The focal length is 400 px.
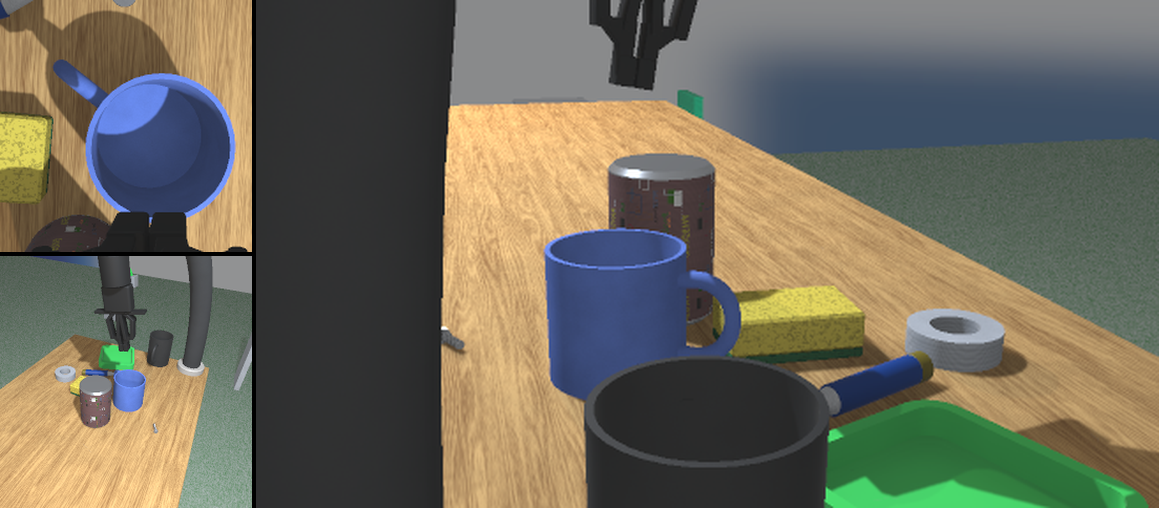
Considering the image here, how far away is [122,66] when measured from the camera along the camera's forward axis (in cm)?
29.2

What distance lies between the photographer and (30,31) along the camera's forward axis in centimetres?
28.9

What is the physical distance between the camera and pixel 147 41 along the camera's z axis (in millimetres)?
292

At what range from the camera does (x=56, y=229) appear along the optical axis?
0.268 metres

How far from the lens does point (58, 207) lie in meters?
0.298
